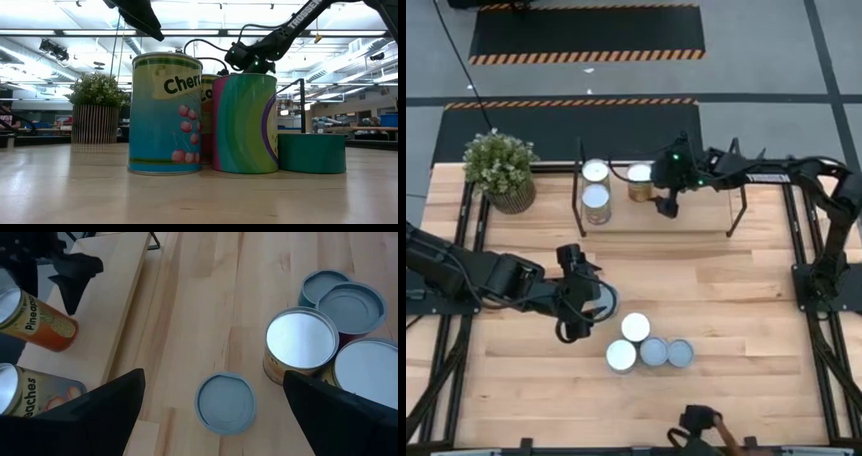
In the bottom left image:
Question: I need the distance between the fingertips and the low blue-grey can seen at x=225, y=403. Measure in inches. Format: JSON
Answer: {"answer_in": 4.6}

